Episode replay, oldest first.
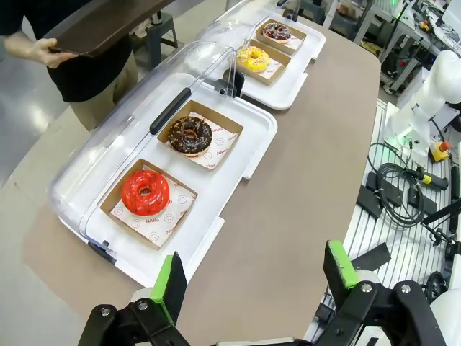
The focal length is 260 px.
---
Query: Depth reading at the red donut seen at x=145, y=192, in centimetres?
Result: 49.0
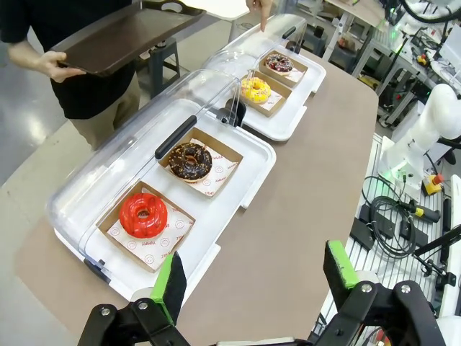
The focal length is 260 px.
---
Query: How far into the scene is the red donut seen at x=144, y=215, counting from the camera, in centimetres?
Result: 48.9
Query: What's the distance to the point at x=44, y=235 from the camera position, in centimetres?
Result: 43.7
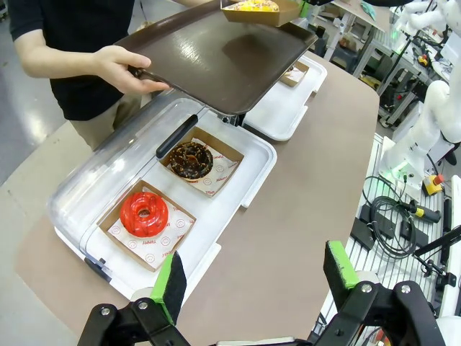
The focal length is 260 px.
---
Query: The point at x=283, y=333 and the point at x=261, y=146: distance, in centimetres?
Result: 41.8
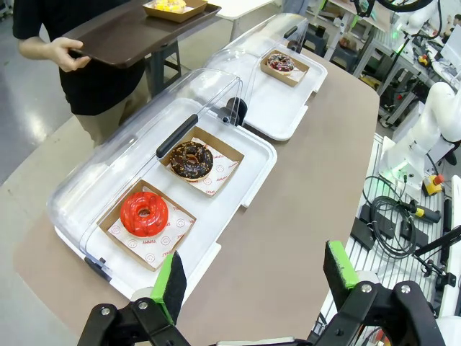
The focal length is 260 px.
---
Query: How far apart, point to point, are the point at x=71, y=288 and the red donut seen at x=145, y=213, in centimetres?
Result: 21.3
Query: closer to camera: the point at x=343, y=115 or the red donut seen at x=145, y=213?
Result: red donut seen at x=145, y=213
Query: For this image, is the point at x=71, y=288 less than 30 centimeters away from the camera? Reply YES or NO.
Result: NO
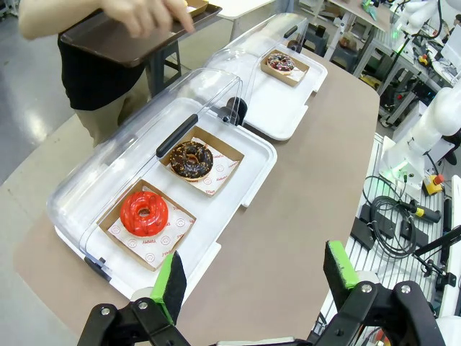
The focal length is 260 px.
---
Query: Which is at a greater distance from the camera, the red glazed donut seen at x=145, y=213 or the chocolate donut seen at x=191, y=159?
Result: chocolate donut
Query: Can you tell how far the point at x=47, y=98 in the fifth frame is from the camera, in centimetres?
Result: 168.6
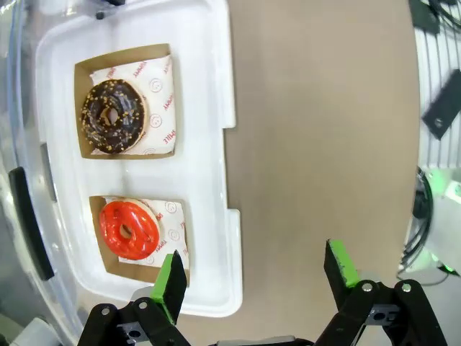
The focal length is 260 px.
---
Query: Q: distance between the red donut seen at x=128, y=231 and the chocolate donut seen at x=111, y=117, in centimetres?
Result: 15.6
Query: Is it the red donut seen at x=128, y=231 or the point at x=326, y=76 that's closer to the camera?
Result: point at x=326, y=76
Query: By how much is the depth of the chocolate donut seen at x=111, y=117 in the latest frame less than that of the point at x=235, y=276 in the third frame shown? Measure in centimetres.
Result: 17.4
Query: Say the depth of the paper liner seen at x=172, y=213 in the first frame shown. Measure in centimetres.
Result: 48.7
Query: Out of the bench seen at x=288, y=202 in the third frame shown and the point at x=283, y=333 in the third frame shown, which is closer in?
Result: point at x=283, y=333 in the third frame shown
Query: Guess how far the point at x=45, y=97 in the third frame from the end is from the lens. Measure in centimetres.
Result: 168.9
